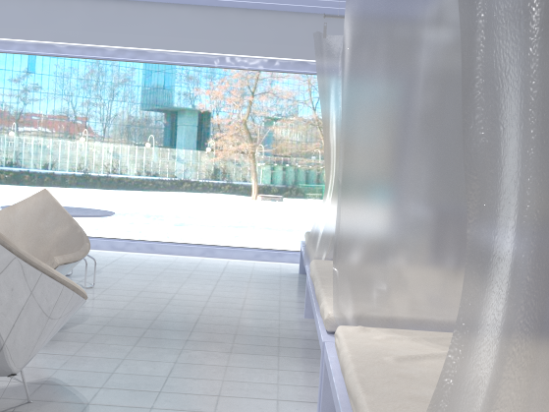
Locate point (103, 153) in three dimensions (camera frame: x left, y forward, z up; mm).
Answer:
(2014, 10279, 615)

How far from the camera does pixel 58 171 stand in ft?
33.8

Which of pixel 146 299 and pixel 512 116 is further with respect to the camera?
pixel 146 299

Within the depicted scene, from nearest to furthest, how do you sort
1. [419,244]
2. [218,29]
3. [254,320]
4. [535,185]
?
[535,185] → [419,244] → [254,320] → [218,29]

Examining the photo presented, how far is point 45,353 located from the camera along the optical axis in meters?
4.26

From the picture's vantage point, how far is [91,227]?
33.9ft

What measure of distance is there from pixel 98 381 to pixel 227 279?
340 centimetres

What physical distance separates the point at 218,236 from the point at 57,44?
2997mm

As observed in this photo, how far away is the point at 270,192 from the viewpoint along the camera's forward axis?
10.3 meters

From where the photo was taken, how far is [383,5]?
135 inches

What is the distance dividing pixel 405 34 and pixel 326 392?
1456mm

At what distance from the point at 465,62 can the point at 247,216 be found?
9011mm

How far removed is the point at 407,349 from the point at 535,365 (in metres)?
1.75

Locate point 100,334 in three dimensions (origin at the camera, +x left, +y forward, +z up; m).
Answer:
(0.95, 4.77, -0.70)

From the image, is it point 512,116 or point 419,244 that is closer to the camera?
point 512,116

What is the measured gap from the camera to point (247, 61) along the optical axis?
8581 millimetres

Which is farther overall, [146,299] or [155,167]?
[155,167]

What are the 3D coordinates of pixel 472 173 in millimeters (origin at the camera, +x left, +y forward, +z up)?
(-305, 1335, 50)

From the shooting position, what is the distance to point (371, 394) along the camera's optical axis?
2.37 metres

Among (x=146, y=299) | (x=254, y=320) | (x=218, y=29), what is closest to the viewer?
(x=254, y=320)

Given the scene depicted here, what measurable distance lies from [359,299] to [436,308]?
1.08 feet

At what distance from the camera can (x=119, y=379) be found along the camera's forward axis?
3882mm

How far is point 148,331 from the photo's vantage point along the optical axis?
16.2ft
